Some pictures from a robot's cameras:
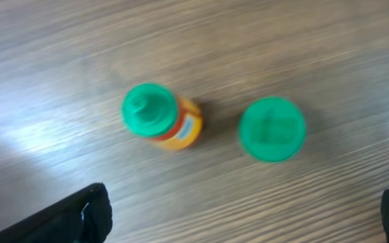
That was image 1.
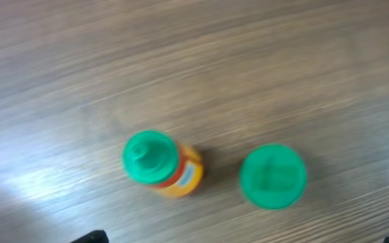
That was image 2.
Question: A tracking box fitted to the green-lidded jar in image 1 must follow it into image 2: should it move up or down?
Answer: Down

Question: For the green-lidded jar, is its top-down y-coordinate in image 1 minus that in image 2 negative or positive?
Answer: Negative

